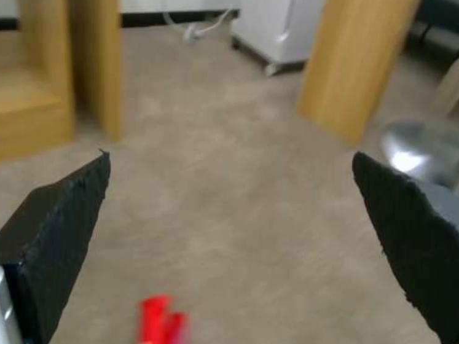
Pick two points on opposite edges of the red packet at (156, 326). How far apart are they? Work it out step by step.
Physical size ≈ 6.9 cm
Edge pixels: (139, 326), (185, 328)
Apparent size = √((185 − 139)² + (328 − 326)²) = 46 px
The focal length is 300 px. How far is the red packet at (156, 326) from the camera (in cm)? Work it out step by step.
Distance from the camera = focal length × physical size / apparent size = 300 × 6.9 / 46 = 45.0 cm
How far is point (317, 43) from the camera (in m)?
0.936
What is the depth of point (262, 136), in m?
0.915
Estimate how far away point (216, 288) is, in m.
0.536
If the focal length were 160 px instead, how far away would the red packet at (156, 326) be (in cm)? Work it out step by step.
Distance from the camera = focal length × physical size / apparent size = 160 × 6.9 / 46 = 24.0 cm
